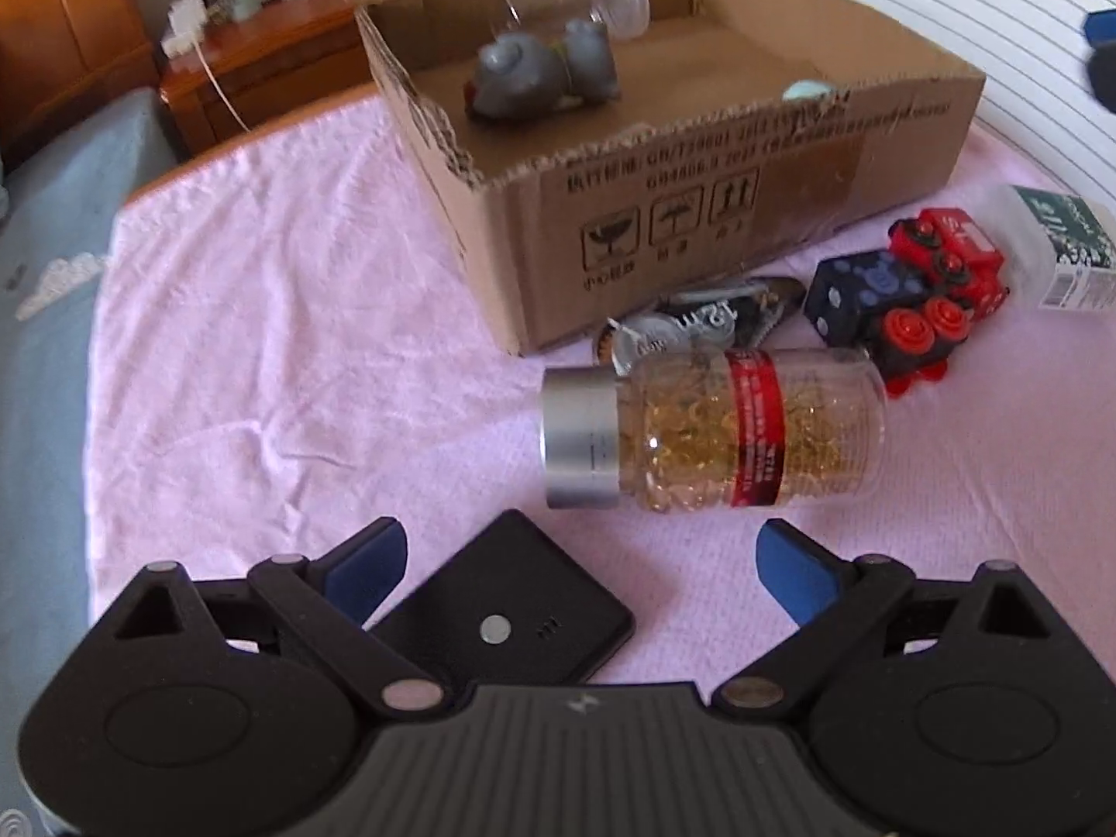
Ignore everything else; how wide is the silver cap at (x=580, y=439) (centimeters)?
roughly 1.9 centimeters
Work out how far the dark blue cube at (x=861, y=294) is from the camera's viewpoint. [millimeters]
roughly 181 millimeters
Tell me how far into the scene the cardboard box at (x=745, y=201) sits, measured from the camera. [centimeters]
roughly 18.9 centimeters
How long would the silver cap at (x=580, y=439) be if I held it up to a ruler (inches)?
roughly 1.4 inches
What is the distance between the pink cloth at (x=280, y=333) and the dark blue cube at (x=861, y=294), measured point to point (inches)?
roughly 8.7 inches
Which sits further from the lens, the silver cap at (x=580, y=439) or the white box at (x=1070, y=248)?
the white box
